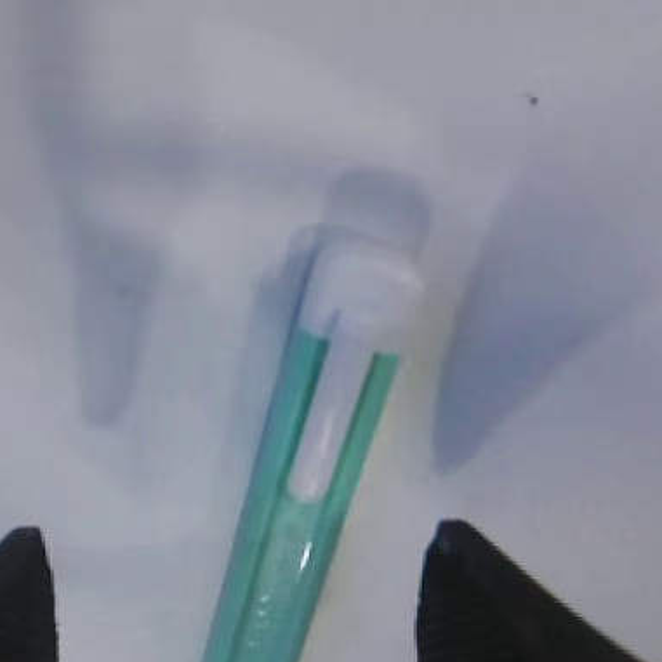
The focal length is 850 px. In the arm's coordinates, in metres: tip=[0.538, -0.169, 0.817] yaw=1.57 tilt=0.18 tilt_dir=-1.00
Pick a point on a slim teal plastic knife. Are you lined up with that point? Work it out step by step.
Slim teal plastic knife: pixel (287, 595)
Spot straight below the gripper: (240, 493)
Error right in the image ≈ 0.008 m
Error up in the image ≈ -0.016 m
Image right, in the arm's axes = (cos(yaw), sin(yaw)) = (cos(1.57), sin(1.57)) = (0.001, 1.000)
Image up, in the arm's axes = (-sin(yaw), cos(yaw)) = (-1.000, 0.001)
Move = error right * image right + error up * image up = 0.008 * (0.001, 1.000) + (-0.016) * (-1.000, 0.001) = (0.016, 0.008) m
Goal = tip + move = (0.538, -0.169) + (0.016, 0.008) = (0.554, -0.161) m
Length of the move = sqrt(0.016^2 + 0.008^2) = 0.018 m
Lined up (within 0.02 m)? 0.018 < 0.02, so yes
